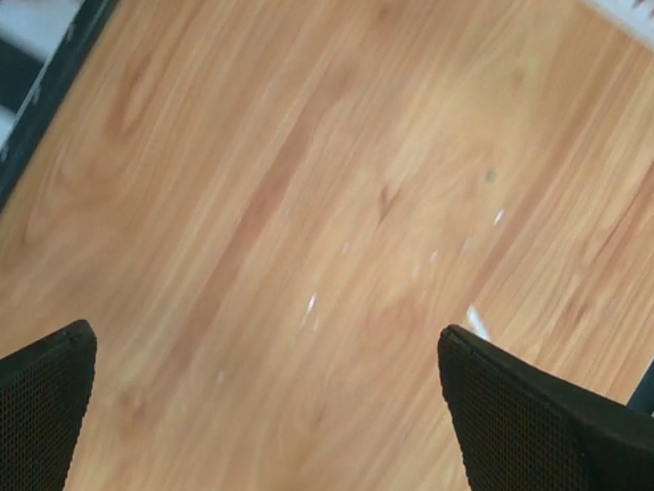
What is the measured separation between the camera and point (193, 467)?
0.337 m

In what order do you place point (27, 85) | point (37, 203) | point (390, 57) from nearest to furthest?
point (27, 85), point (37, 203), point (390, 57)

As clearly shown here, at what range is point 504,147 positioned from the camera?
14.17 inches

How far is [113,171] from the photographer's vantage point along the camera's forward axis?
1.048 ft

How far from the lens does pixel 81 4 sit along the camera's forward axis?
29.3 cm

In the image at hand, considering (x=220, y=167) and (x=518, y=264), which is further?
(x=518, y=264)

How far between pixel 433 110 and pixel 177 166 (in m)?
0.155

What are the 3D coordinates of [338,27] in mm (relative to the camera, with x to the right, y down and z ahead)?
(6, -127, 338)

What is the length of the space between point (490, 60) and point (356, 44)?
0.268 ft

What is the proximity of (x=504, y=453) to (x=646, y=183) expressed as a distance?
1.061ft

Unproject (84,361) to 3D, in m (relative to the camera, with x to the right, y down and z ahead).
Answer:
(-0.059, 0.028, 0.133)

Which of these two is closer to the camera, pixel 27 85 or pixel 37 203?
pixel 27 85

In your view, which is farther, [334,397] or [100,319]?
[334,397]

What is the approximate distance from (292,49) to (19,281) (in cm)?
20.8

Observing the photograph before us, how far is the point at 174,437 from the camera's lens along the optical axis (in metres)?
0.335

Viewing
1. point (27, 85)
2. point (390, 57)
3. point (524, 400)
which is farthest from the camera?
point (390, 57)

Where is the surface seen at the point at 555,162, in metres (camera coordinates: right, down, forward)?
(0.138, -0.050, 0.366)

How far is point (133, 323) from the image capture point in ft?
1.071

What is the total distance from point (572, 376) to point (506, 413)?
298mm

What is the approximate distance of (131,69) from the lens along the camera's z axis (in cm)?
31.8

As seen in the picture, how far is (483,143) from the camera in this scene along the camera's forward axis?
1.172 feet

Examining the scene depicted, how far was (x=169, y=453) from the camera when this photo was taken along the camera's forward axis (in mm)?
334

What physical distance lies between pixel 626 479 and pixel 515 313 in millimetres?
304
